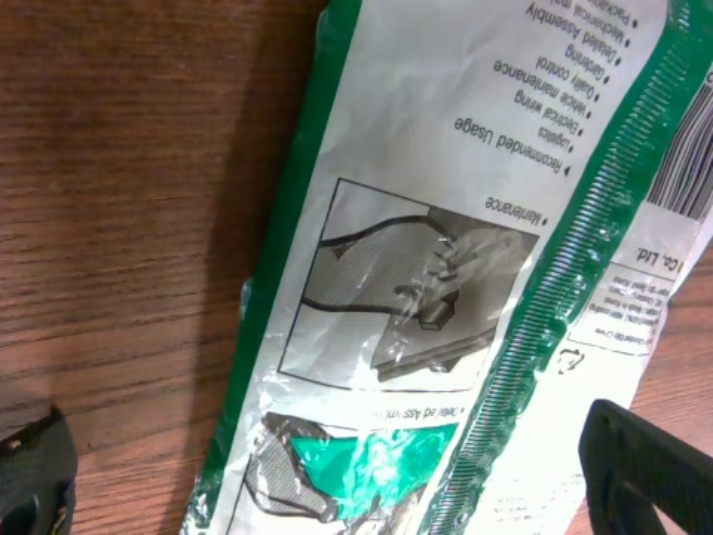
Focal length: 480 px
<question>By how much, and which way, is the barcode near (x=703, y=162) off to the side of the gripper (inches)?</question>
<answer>Right by 4 inches</answer>
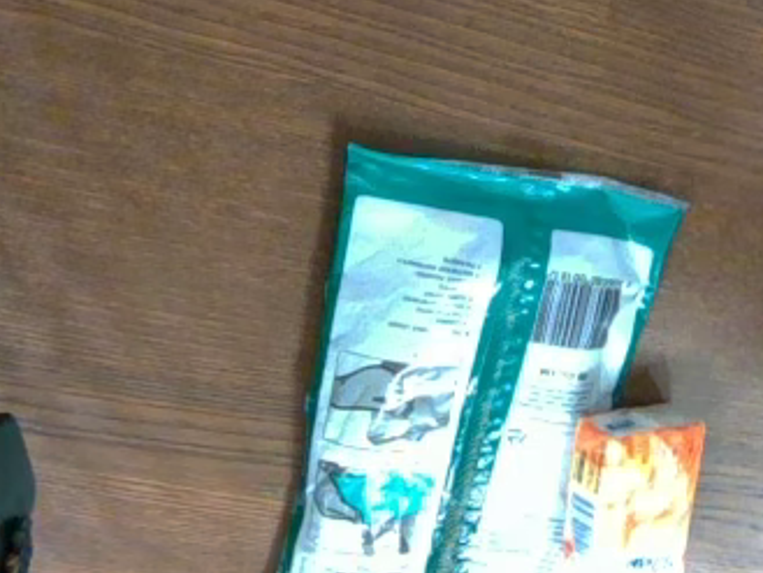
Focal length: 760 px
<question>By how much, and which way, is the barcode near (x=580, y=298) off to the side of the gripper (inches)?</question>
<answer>Right by 3 inches</answer>
